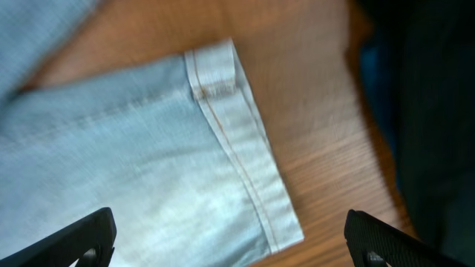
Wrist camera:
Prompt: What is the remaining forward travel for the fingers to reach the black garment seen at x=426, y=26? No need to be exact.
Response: Roughly 11 cm.

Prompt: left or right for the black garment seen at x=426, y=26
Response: Right, judging by the image.

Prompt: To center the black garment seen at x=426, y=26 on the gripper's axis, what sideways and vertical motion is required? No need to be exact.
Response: Go 13 cm right and 7 cm up.

